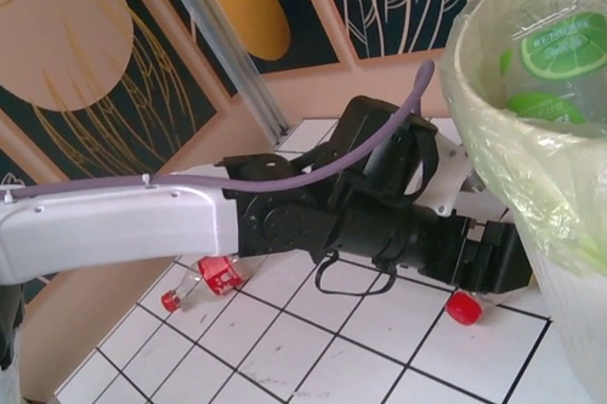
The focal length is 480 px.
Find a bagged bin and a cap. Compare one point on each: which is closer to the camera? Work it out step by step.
Bagged bin: pixel (576, 185), depth ≈ 18.6 cm
Cap: pixel (463, 306), depth ≈ 45.5 cm
Compare the depths: 18.6 < 45.5
Closer: bagged bin
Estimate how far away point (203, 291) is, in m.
0.77
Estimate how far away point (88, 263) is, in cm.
34.1
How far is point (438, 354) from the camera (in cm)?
48.4
